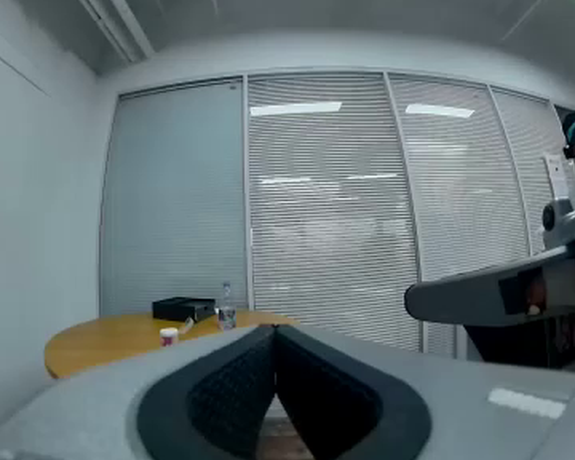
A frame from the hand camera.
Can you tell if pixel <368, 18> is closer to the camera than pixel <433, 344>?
nope

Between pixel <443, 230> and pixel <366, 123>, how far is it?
They're about 0.95 m apart.

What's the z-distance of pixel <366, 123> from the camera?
About 1.63 m.

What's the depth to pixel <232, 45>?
The depth is 1.68 m.

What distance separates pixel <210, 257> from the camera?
Somewhere near 1.49 m.

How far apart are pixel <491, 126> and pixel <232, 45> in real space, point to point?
roughly 2.40 m

